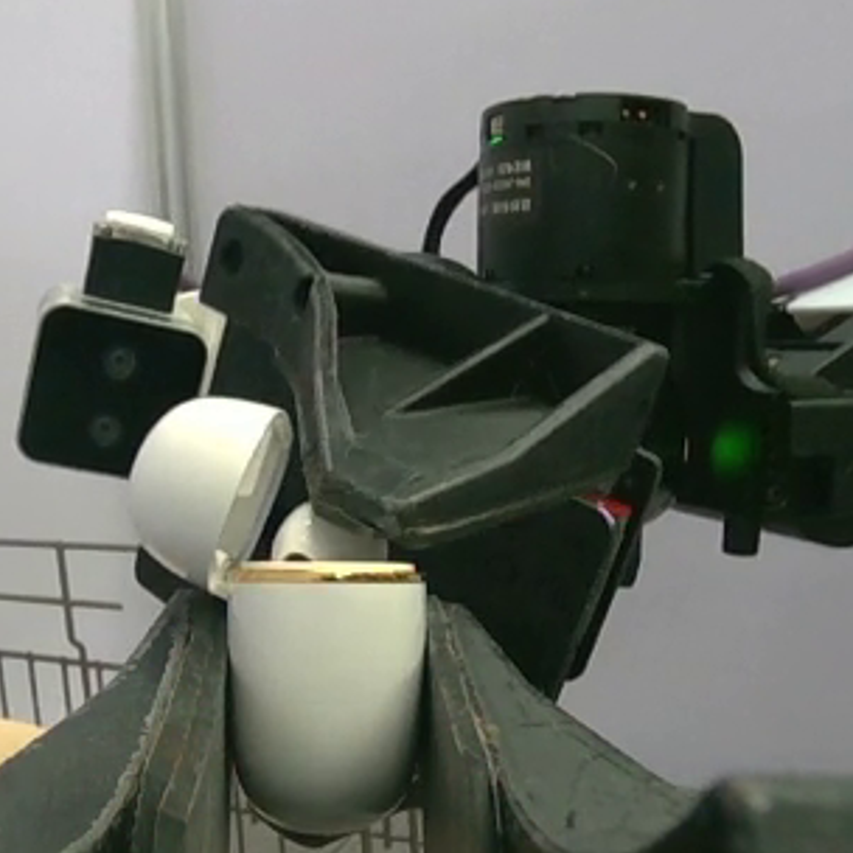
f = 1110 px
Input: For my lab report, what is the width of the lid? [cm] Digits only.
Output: 1.7
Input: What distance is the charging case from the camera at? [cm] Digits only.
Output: 11.4
